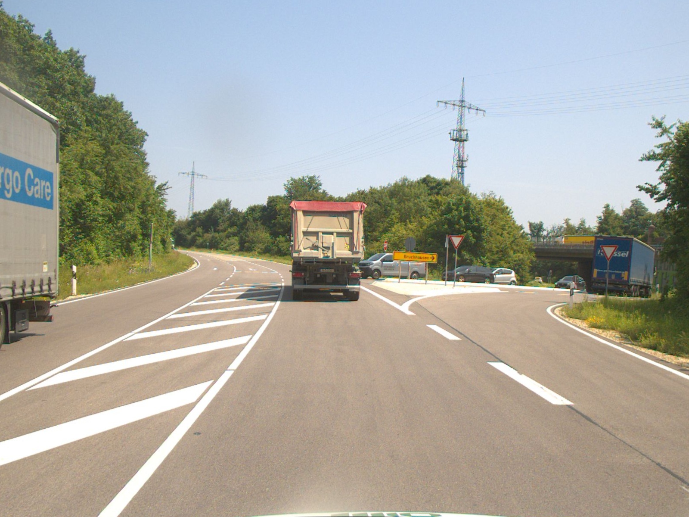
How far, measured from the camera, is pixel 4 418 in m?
6.44

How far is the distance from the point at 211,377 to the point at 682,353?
29.7 feet

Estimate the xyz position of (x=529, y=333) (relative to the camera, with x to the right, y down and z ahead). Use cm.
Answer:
(408, 156, 1526)

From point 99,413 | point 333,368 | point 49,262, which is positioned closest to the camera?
point 99,413

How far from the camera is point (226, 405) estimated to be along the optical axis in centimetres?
711

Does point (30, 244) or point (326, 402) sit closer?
point (326, 402)

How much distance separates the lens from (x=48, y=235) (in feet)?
41.6

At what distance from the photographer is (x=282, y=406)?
710 cm

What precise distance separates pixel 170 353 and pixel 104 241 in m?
39.7

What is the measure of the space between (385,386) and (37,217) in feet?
23.8

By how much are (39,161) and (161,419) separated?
7.16 m

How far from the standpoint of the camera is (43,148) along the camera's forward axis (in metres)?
12.3

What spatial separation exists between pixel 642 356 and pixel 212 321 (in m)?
9.34

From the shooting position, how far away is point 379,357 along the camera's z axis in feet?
35.2

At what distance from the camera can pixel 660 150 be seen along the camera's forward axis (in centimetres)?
3093

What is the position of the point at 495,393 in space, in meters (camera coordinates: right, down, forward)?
(1.76, 1.49, 8.07)

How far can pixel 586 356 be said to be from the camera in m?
11.3

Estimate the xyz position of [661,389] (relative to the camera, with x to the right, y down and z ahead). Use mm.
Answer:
(3877, 1526, 8478)

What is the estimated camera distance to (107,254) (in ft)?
158

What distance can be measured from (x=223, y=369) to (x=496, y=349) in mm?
5031

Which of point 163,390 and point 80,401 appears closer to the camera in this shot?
point 80,401

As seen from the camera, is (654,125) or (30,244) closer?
(30,244)

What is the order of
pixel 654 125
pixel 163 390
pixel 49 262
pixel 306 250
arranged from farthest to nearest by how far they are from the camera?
pixel 654 125
pixel 306 250
pixel 49 262
pixel 163 390
